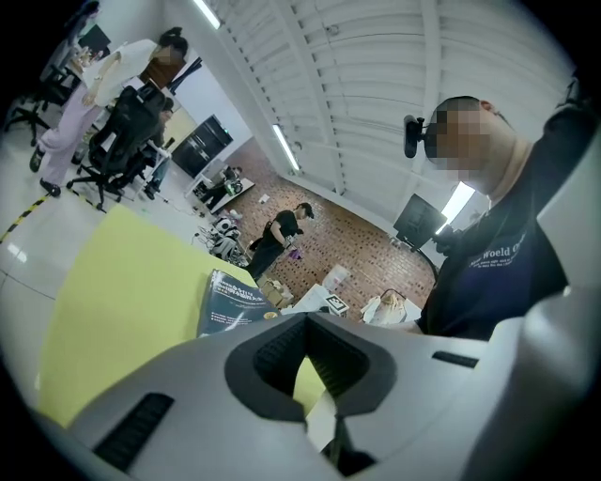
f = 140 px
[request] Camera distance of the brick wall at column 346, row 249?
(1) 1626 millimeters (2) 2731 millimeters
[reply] 2
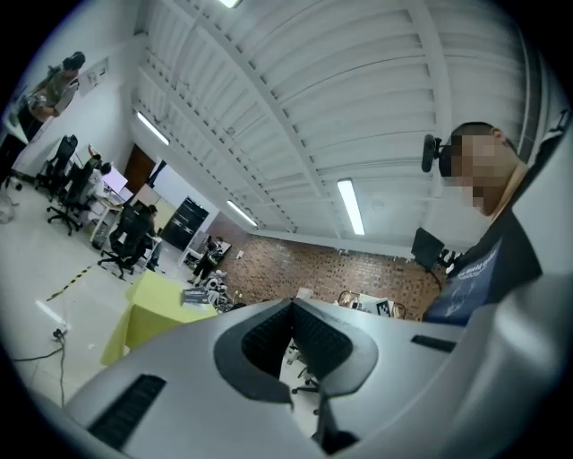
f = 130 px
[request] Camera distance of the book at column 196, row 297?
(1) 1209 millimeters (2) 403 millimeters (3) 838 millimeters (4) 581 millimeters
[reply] 3
